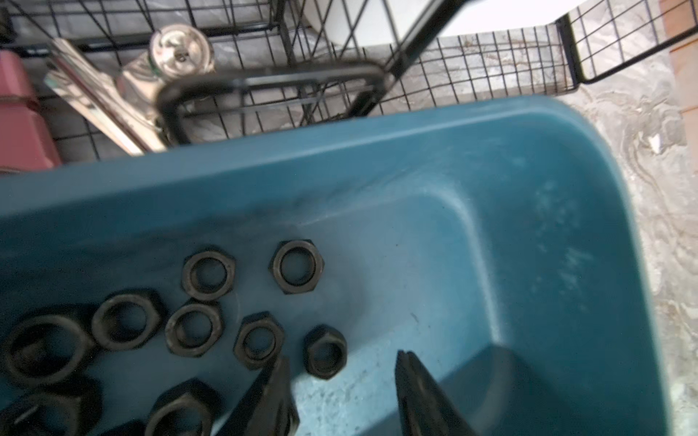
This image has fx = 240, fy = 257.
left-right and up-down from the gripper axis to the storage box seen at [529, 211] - right: 3in; up: 2in
